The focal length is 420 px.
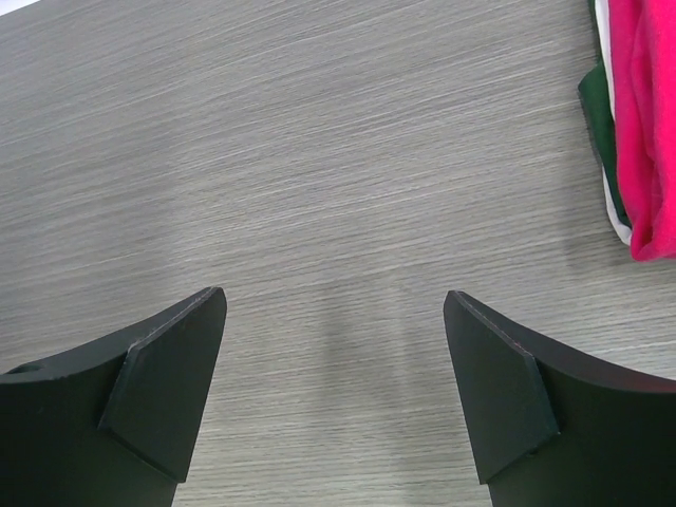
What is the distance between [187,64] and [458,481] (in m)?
0.39

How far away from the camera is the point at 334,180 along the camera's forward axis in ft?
0.96

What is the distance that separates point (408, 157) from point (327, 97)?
0.09 m

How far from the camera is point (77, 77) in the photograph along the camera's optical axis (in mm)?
421

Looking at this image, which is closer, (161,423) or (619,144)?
(161,423)

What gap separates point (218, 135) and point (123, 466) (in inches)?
11.67

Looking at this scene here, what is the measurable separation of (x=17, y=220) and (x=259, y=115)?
247mm

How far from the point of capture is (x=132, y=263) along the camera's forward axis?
12.53 inches

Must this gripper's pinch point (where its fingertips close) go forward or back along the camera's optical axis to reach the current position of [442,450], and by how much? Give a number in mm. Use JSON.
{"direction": "forward", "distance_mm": 67}

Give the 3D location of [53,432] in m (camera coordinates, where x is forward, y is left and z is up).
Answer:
(0.063, 0.044, -0.027)

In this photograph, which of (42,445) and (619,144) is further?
(619,144)

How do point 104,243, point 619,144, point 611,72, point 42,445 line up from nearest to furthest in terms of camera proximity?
point 42,445
point 619,144
point 611,72
point 104,243

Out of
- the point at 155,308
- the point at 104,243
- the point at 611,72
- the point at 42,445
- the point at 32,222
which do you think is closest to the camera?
the point at 42,445

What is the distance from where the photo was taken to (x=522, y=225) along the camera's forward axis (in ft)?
0.80

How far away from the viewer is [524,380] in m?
0.09

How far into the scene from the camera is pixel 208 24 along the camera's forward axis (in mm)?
391

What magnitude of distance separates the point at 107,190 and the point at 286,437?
0.26m

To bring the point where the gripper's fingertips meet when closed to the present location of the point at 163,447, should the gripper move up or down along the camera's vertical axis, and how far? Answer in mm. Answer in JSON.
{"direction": "down", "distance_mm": 30}

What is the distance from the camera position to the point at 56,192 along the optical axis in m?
0.37

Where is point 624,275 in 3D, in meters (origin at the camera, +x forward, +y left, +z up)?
(0.220, -0.153, -0.012)

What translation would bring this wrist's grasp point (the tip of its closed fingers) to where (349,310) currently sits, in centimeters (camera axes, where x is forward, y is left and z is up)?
(10.7, -0.9, -1.7)

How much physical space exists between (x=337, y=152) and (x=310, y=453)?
19.8cm

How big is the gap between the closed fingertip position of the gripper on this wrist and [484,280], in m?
0.13

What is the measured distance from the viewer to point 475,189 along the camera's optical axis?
0.26 metres

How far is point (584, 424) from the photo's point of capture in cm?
6.6

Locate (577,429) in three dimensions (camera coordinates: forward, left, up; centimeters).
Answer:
(6.8, -3.9, -2.9)

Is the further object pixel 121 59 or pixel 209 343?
pixel 121 59
